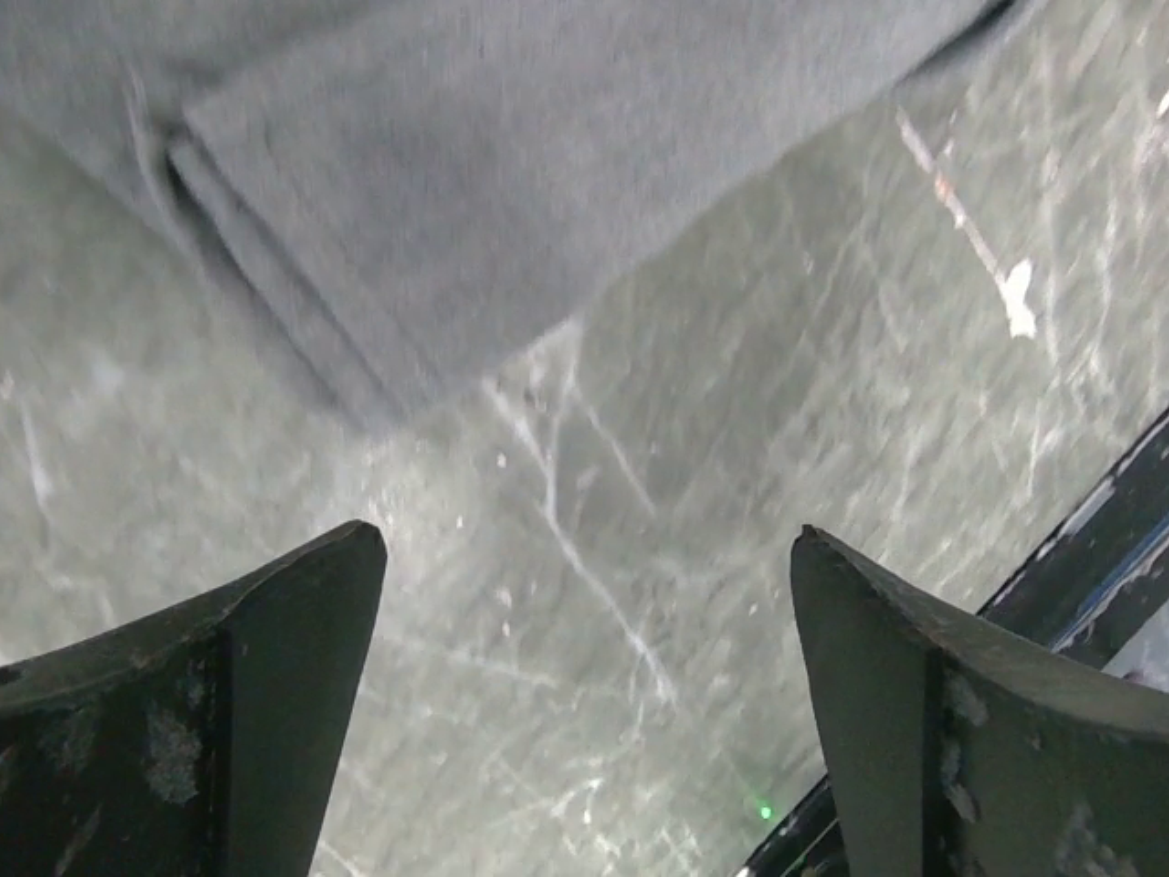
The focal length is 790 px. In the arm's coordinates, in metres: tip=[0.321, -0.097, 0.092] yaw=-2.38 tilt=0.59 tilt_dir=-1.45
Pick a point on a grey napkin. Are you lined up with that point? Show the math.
Grey napkin: pixel (415, 163)
Going straight down, the gripper lands at: (481, 385)
Error right in the image ≈ -0.017 m
Error up in the image ≈ 0.062 m
Image right, in the arm's axes = (cos(yaw), sin(yaw)) = (cos(-2.38), sin(-2.38)) = (-0.724, -0.690)
Image up, in the arm's axes = (-sin(yaw), cos(yaw)) = (0.690, -0.724)
Move = error right × image right + error up × image up = -0.017 × (-0.724, -0.690) + 0.062 × (0.690, -0.724) = (0.055, -0.033) m
Goal = tip + move = (0.321, -0.097) + (0.055, -0.033) = (0.376, -0.130) m
Length of the move = √(0.055² + (-0.033)²) = 0.064 m
Lined up (within 0.02 m)? 0.064 ≥ 0.02, so no
